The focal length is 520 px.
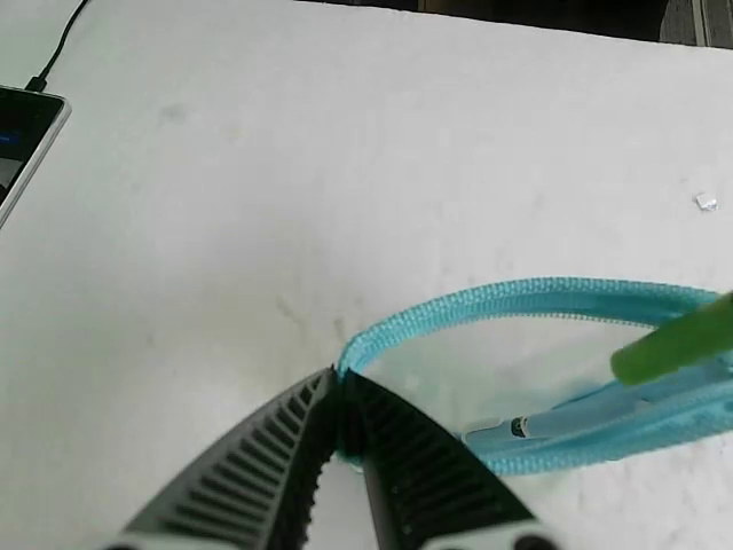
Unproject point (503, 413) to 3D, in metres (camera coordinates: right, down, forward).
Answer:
(0.081, 0.079, 0.285)

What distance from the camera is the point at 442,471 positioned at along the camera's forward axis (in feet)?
0.30

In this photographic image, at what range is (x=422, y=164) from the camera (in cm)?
31.4

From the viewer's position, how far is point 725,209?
31.1 centimetres

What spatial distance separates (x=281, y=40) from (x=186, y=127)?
80 millimetres

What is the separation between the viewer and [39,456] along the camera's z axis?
287 mm

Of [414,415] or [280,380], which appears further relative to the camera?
[280,380]

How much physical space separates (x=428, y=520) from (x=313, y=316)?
220mm

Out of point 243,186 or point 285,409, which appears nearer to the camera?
point 285,409

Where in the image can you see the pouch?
(515, 297)

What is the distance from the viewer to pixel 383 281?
0.30m

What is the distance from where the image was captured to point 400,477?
92 mm

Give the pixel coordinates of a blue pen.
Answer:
(550, 424)

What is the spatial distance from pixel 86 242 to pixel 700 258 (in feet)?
1.18

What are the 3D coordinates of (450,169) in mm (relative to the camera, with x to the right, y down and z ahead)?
(58, -60, 314)

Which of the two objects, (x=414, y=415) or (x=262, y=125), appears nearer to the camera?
(x=414, y=415)

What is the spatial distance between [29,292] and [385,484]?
0.28m

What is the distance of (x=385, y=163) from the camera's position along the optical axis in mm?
314

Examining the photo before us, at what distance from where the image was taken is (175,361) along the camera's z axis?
0.967 ft
